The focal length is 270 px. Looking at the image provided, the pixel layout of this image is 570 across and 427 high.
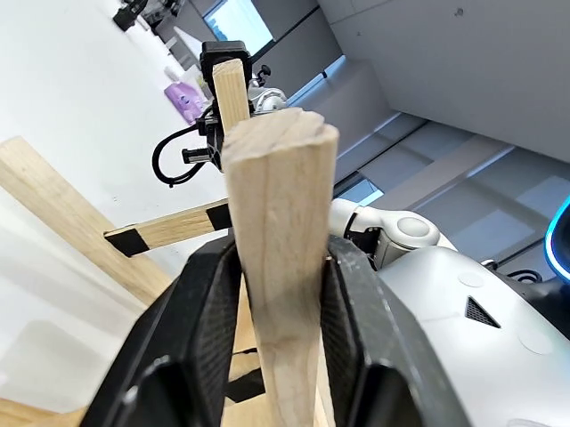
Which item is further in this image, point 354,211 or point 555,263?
point 354,211

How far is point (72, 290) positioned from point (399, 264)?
31.3cm

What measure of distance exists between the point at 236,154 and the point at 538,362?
25.0 cm

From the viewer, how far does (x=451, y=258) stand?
0.266 m

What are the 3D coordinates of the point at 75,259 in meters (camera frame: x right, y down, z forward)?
(-0.200, 0.031, 0.259)

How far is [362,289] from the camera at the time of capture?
65 millimetres

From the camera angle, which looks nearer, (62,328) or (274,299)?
(274,299)

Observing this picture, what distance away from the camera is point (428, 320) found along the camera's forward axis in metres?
0.215

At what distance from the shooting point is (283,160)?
0.213ft

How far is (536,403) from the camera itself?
17.3cm

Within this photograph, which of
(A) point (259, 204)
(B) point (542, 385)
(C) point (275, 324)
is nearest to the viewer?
(A) point (259, 204)

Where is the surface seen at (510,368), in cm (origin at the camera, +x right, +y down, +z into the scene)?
(15.6, 9.8, 18.5)

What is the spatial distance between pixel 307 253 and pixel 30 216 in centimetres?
28.9

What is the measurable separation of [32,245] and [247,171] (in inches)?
10.41

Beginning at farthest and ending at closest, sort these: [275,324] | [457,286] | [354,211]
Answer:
[354,211] > [457,286] > [275,324]

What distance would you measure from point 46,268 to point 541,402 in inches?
15.05

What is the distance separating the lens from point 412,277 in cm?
25.6

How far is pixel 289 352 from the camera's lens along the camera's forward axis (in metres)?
0.101

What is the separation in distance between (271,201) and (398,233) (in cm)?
31.5

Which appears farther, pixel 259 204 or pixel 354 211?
pixel 354 211

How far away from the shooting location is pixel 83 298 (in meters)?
0.244

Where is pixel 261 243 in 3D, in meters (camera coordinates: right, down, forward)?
(-0.006, 0.004, 0.071)

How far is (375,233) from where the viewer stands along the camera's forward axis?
0.368m
